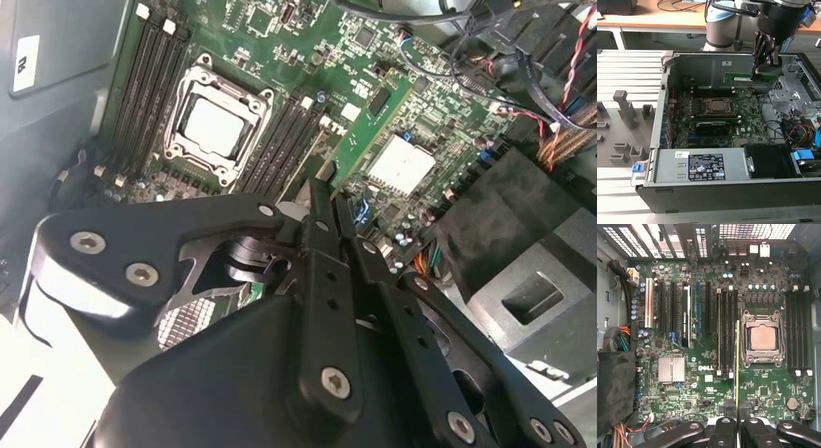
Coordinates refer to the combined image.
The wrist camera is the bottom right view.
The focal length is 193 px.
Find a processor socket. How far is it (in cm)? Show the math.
Pixel: (762, 343)
Edges: (763, 315), (763, 362)
Span in pixels = 362 - 315 = 47 px
Real span ~ 8.3 cm
Distance = focal length * real span / span in pixels = 193 * 8.3 / 47 = 34.1 cm
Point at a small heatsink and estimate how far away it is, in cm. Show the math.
Pixel: (671, 369)
Edges: (671, 355), (672, 382)
Span in pixels = sqrt((672 - 671)**2 + (382 - 355)**2) = 27 px
Real span ~ 4.5 cm
Distance = focal length * real span / span in pixels = 193 * 4.5 / 27 = 32.2 cm
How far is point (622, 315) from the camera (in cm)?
31.8
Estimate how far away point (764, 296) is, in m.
0.343
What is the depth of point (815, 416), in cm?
33.2
